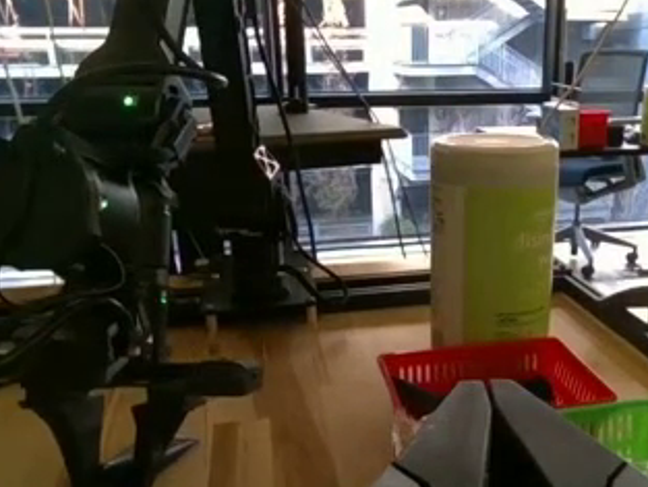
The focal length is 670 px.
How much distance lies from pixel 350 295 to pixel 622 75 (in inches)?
126.06

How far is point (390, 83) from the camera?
3444mm

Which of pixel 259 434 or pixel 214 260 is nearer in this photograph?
pixel 259 434

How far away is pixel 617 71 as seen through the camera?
11.198 feet

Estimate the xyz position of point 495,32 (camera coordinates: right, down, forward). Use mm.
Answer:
(888, -1083, 3421)

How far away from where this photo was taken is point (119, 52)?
1.600 ft

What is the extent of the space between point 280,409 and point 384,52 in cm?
306.7

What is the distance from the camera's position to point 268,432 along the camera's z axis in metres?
0.53

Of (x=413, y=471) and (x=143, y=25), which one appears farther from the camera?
(x=143, y=25)

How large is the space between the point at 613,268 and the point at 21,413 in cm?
324.7

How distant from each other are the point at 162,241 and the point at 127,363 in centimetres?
8.1

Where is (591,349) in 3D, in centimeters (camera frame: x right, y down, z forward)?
(26.6, 10.5, 63.1)

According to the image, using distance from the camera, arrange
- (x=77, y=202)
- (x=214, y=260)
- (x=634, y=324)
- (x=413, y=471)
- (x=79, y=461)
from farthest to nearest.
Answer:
(x=214, y=260), (x=634, y=324), (x=79, y=461), (x=77, y=202), (x=413, y=471)

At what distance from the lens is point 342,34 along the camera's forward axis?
3.38 metres

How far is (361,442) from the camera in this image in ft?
1.65

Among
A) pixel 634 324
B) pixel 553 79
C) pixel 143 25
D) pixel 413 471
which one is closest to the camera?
pixel 413 471

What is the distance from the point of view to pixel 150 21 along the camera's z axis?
1.635ft

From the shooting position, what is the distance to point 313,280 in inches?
31.86

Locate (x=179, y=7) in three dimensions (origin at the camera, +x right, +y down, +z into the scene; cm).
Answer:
(-10.2, -17.0, 52.0)

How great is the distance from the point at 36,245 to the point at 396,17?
3240mm

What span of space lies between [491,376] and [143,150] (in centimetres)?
30.7

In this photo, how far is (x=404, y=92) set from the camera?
3.45 m

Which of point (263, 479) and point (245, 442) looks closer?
point (263, 479)
